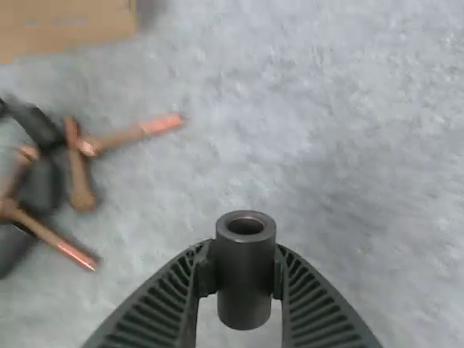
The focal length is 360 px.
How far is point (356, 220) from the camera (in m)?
0.28
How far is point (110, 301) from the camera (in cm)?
24.6
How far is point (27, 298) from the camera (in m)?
0.24
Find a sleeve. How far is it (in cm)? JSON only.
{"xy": [244, 265], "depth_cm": 11.9}
